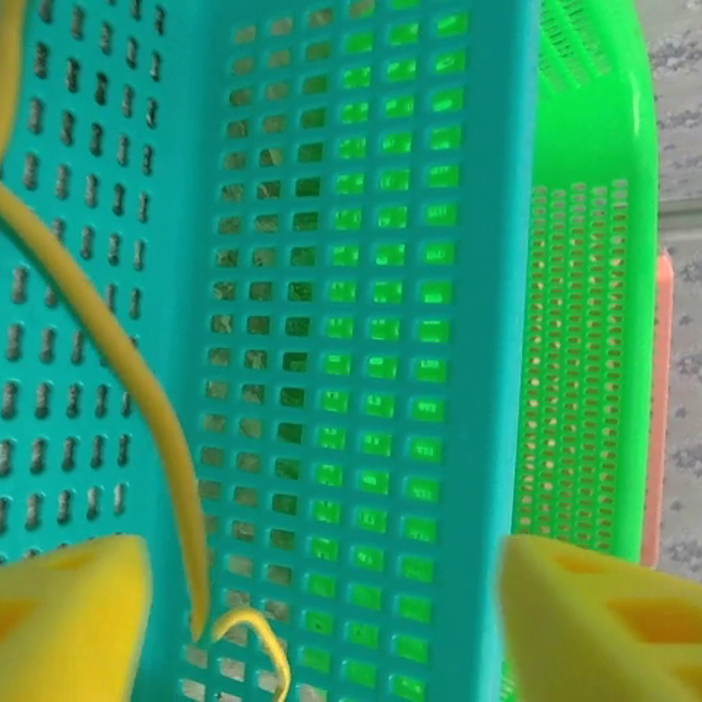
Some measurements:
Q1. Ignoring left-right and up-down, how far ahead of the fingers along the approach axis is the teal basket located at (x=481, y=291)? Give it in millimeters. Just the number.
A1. 71

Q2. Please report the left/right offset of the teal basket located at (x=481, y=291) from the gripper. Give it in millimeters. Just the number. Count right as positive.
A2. 41

